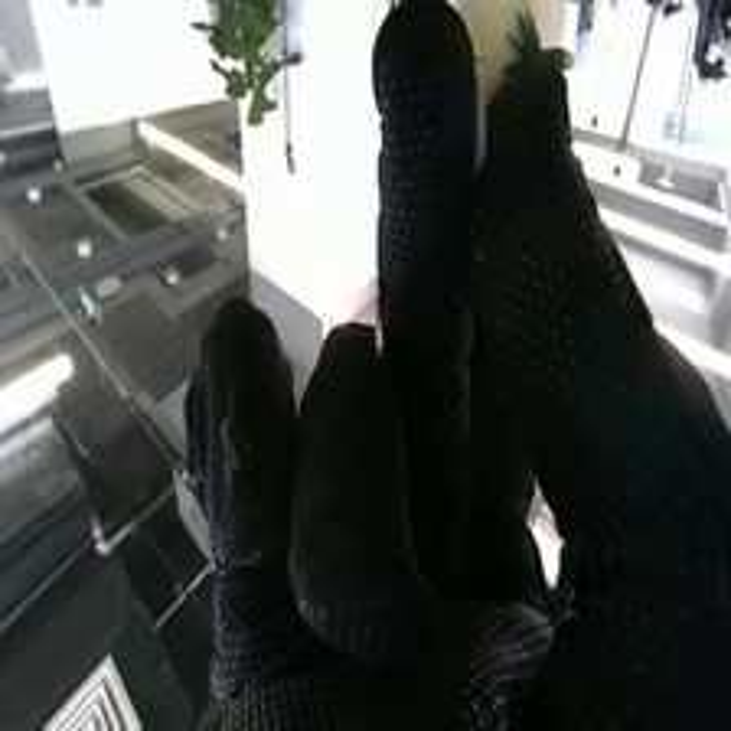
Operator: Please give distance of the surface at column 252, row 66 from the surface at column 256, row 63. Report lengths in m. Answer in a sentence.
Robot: I'd say 0.03 m.
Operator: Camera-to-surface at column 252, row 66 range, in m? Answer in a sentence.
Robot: I'd estimate 2.30 m.
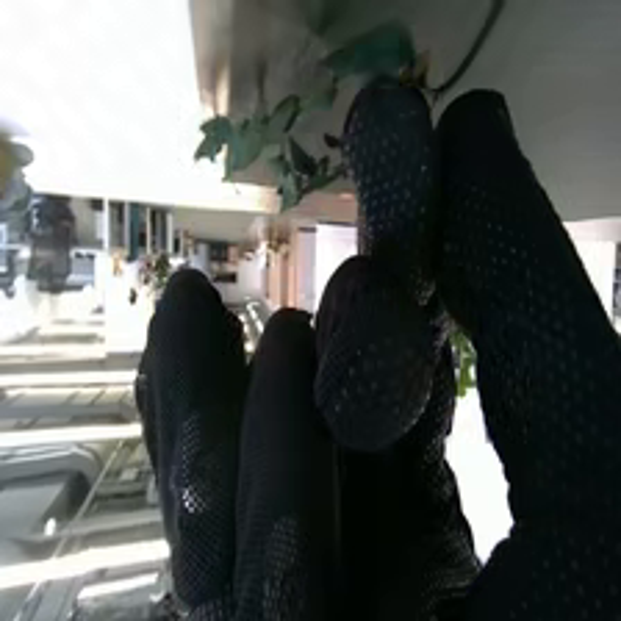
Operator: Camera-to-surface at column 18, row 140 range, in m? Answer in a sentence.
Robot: I'd estimate 0.18 m.
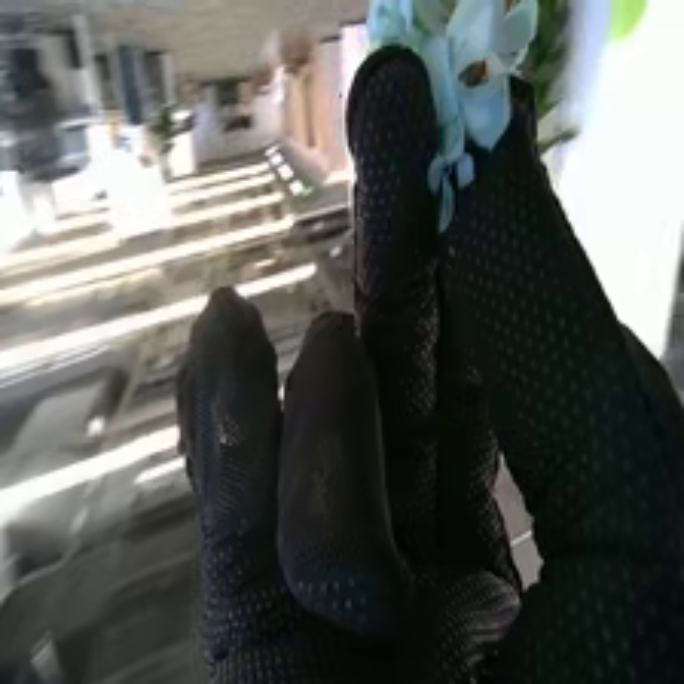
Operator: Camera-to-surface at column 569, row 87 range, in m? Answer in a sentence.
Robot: I'd estimate 2.09 m.
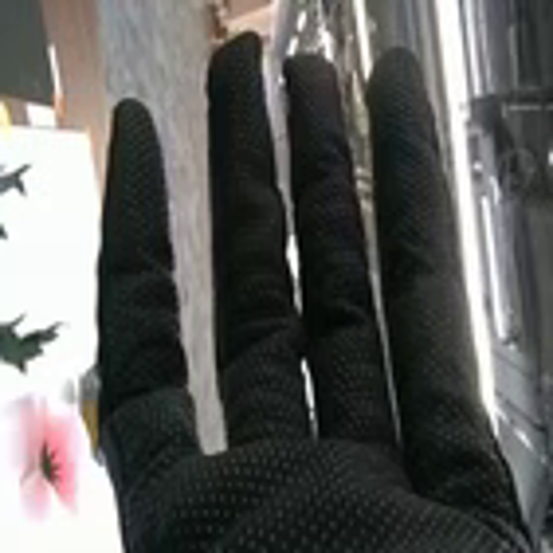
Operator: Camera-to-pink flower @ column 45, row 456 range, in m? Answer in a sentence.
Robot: I'd estimate 0.28 m.
